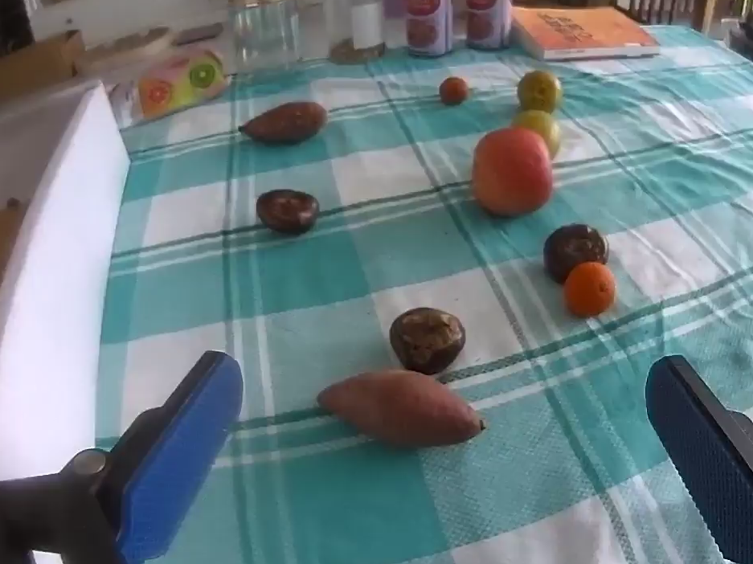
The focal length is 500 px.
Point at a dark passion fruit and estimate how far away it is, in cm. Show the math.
Position in the image: (427, 341)
Edge pixels: (389, 330), (462, 350)
Size in pixels = sqrt((462 - 389)^2 + (350 - 330)^2) = 76 px
Real size: about 4.3 cm
Distance = focal length * real size / size in pixels = 500 * 4.3 / 76 = 28.3 cm
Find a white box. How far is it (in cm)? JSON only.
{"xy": [46, 247], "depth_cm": 23.0}
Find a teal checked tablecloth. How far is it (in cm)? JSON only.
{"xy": [608, 488], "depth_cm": 21.6}
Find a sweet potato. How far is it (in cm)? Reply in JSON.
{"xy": [401, 408], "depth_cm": 22.9}
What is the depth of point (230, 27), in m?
0.56
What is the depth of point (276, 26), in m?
0.57
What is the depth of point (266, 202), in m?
0.36
